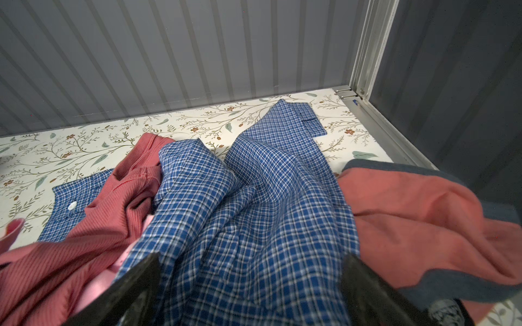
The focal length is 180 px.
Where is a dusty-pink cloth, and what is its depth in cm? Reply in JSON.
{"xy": [95, 288], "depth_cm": 10.6}
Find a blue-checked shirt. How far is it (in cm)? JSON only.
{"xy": [251, 232], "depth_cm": 14.2}
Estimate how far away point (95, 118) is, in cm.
48.8
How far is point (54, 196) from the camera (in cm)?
29.0
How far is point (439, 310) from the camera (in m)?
0.12
